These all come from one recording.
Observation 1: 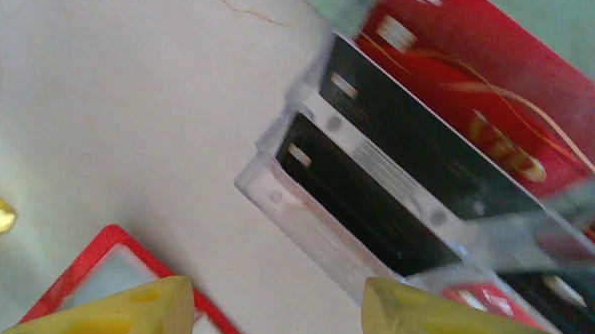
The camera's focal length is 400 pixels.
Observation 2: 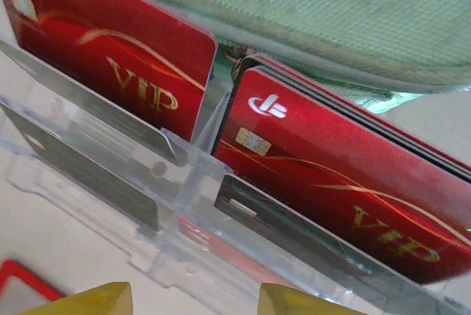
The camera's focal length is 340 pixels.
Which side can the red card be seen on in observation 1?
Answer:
Right
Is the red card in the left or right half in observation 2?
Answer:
Left
